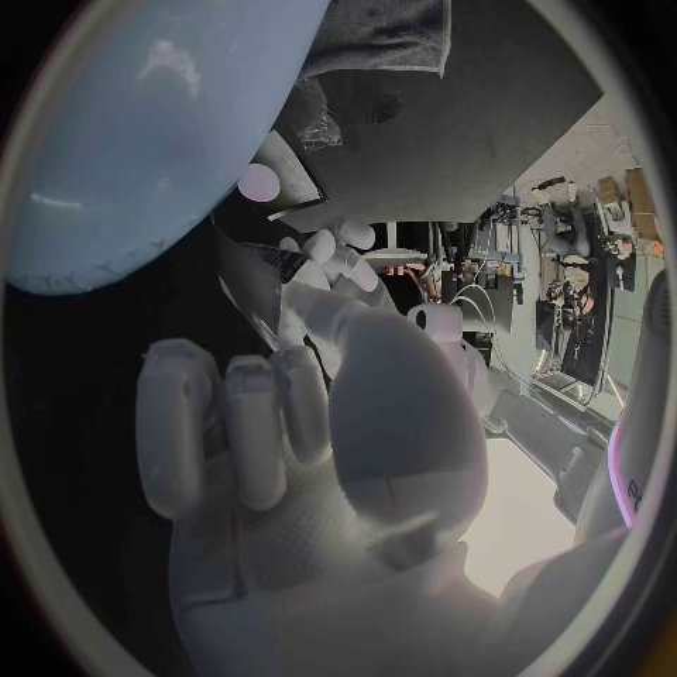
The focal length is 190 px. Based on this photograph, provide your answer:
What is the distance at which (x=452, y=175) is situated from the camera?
28.8 centimetres

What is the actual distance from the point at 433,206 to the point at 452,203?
5.3 cm

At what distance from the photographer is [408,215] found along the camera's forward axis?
1.668ft

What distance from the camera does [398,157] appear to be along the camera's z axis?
272mm

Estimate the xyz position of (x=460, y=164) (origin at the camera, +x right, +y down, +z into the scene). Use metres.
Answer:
(0.236, -0.258, 0.248)

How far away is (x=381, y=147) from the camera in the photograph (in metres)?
0.253

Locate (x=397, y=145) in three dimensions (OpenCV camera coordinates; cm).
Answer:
(10.6, -25.8, 24.5)

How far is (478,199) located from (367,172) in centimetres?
28.5

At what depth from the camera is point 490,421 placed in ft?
0.967

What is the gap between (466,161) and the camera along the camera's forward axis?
0.235 meters

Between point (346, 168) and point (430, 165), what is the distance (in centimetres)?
16.5

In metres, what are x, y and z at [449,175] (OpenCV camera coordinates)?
(0.237, -0.266, 0.291)

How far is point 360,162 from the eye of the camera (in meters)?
0.298

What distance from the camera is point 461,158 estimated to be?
9.18 inches

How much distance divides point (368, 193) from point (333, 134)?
211 millimetres

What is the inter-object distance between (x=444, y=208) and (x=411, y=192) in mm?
128

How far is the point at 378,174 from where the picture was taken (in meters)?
0.331

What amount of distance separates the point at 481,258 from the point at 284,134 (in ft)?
4.336
